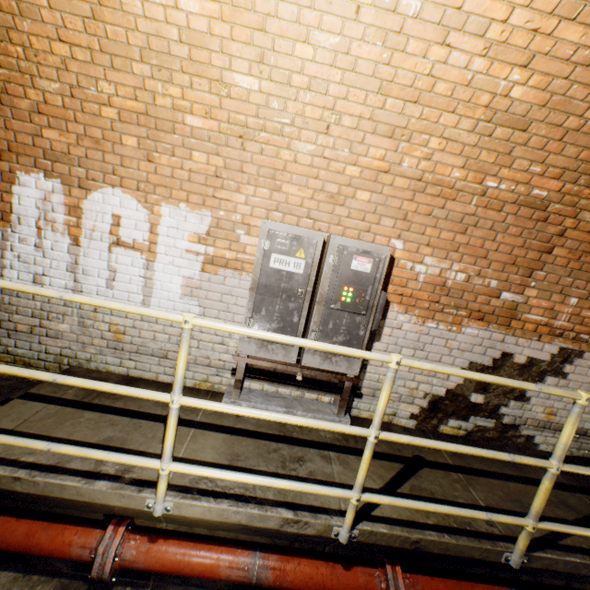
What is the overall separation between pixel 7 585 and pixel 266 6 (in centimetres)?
430

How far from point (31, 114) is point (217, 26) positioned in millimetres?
1841

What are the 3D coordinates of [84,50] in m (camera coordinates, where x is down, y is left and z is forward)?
(-1.91, 1.64, 2.30)

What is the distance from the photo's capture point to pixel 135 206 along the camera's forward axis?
2854 mm

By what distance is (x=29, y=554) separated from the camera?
6.46 ft

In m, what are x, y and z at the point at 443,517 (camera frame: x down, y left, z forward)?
(1.70, -1.13, 2.25)

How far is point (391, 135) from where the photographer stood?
2514 mm

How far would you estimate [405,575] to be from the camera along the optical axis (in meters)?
2.21

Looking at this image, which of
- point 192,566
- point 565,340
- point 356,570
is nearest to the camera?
point 192,566

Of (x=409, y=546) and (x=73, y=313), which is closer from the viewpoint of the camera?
(x=409, y=546)

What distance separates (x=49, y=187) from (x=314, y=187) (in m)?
2.52

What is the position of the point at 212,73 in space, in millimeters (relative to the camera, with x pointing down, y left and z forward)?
(-1751, 652, 2330)

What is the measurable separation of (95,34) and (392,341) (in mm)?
3715

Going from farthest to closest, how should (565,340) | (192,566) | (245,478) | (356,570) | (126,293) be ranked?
(565,340)
(126,293)
(356,570)
(192,566)
(245,478)

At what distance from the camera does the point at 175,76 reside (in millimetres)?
2361

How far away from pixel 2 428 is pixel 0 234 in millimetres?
1874

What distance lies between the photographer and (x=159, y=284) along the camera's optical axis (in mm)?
3039

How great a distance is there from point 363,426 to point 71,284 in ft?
11.2

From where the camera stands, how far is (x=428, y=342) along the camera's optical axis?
3.26 metres

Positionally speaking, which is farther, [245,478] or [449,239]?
[449,239]

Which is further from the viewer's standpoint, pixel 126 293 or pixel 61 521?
pixel 126 293

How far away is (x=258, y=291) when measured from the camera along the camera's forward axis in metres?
2.77

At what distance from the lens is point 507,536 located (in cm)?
220
